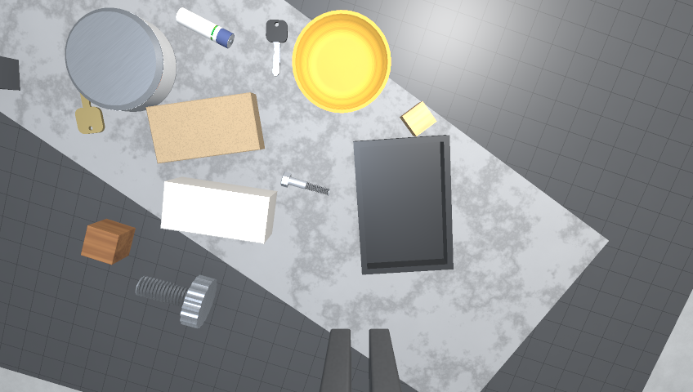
Prompt: Range to the bolt located at [301, 184] in mm? Answer in a sentence.
Response: In camera coordinates, the bolt located at [301, 184] has a depth of 384mm.

Prompt: Checking: how far is the box located at [205, 127] from my camera right now in mm? Answer in a sentence.
Response: From where the picture was taken, the box located at [205, 127] is about 365mm away.

Prompt: Camera-to-tray located at [404, 204] range in mm? Tell me briefly.
Response: The depth of the tray located at [404, 204] is 393mm.

Prompt: Judging from the image, how far is the key located at [277, 38] from the tray located at [404, 204] in mm? Answer in a sentence.
Response: As the crow flies, the key located at [277, 38] to the tray located at [404, 204] is 194mm.

